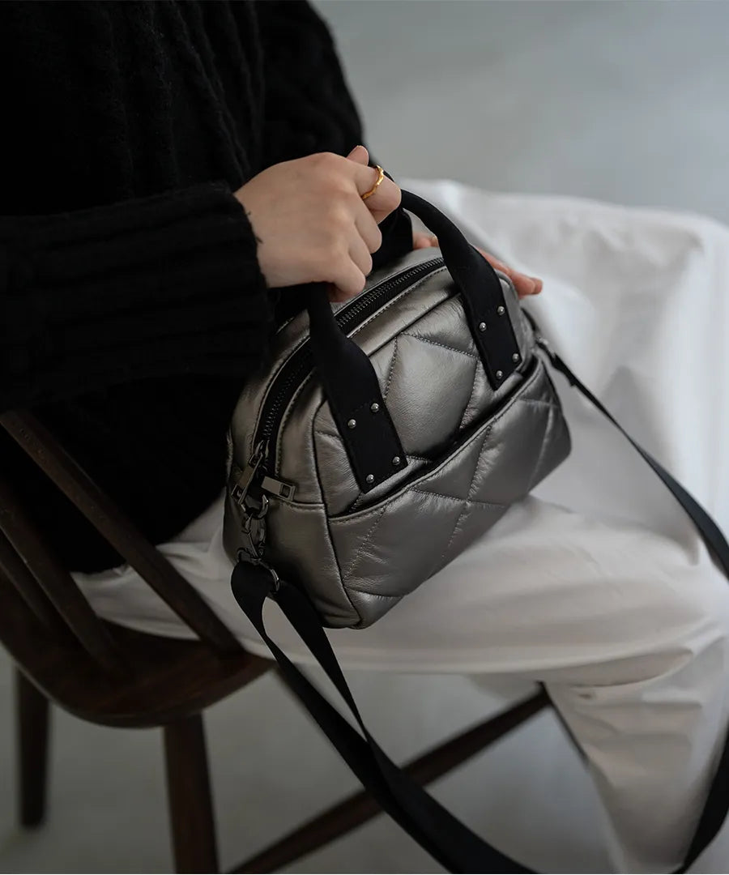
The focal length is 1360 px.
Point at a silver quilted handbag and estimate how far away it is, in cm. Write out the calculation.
Pixel: (393, 429)
Endpoints: (288, 577), (498, 275)
Size in the image = sqrt((498 - 288)**2 + (577 - 275)**2) = 368 px
True size ~ 20.8 cm
Depth = focal length * true size / size in the image = 1360 * 20.8 / 368 = 76.9 cm
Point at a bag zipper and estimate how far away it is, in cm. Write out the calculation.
Pixel: (301, 375)
Endpoints: (231, 492), (441, 256)
Size in the image = sqrt((441 - 231)**2 + (492 - 256)**2) = 316 px
True size ~ 17.5 cm
Depth = focal length * true size / size in the image = 1360 * 17.5 / 316 = 75.3 cm
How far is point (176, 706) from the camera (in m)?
0.862
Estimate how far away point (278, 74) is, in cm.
100.0
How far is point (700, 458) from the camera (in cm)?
88.5
